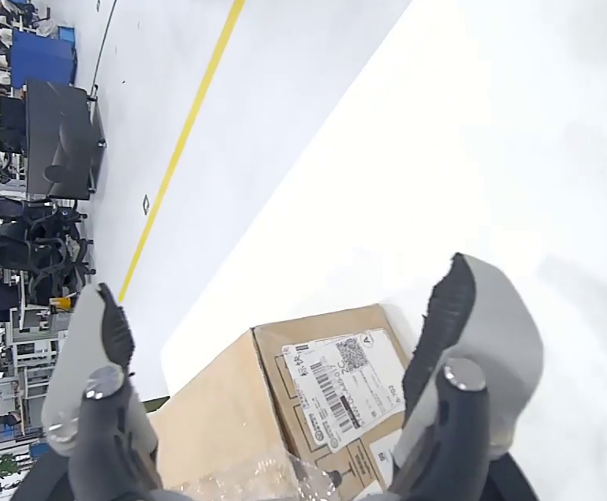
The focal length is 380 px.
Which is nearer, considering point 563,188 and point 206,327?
point 563,188

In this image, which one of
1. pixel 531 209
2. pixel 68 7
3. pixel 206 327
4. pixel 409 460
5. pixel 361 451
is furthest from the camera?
pixel 68 7

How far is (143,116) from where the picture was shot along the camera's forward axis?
2.828 m

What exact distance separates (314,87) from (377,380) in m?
1.343

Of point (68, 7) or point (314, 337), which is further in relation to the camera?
point (68, 7)

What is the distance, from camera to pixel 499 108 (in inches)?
11.66

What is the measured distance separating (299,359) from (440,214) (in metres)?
0.181

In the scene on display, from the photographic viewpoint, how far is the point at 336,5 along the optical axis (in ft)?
4.333

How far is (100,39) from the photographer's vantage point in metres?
3.578

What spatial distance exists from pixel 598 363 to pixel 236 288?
1.579ft

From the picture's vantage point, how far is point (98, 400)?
0.075 m

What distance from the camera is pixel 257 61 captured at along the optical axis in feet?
5.569

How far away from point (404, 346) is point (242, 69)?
1755 millimetres

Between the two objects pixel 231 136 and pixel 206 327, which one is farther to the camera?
pixel 231 136

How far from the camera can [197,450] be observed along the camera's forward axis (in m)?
0.357

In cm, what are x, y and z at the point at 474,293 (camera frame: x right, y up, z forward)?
(4.0, -1.0, 8.9)

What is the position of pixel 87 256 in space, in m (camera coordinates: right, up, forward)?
(-2.477, -0.062, 4.104)

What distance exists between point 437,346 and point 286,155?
5.081ft

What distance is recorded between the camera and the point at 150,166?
9.007 ft

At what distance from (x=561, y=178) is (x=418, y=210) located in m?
0.117

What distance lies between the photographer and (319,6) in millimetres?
1385

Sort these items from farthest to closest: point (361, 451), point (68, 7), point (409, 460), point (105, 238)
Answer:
point (68, 7)
point (105, 238)
point (361, 451)
point (409, 460)

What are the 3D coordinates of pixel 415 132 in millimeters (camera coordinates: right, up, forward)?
(100, 109, 353)
